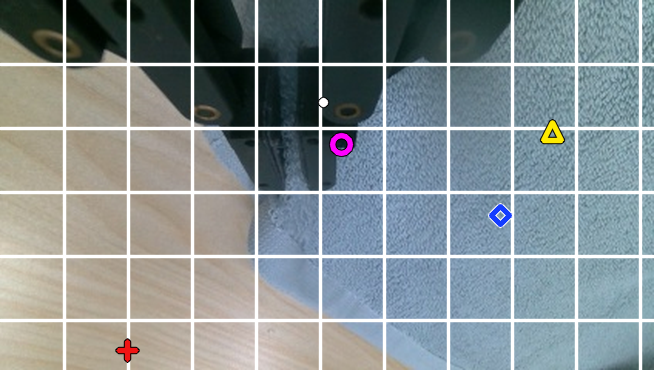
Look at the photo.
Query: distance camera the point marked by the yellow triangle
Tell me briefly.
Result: Its depth is about 12.2 centimeters.
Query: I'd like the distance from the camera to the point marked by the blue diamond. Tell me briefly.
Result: It's about 14.9 centimeters away.
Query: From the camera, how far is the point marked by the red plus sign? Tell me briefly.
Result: It's roughly 15.2 centimeters from the lens.
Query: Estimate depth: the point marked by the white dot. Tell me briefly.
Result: It's about 6.7 centimeters away.
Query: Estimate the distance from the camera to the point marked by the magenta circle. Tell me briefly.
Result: That's 8.8 centimeters.
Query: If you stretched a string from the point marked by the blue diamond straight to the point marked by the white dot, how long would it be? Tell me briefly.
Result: Around 11.7 centimeters.
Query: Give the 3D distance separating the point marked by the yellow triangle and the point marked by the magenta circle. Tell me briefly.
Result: Best guess: 8.7 centimeters.
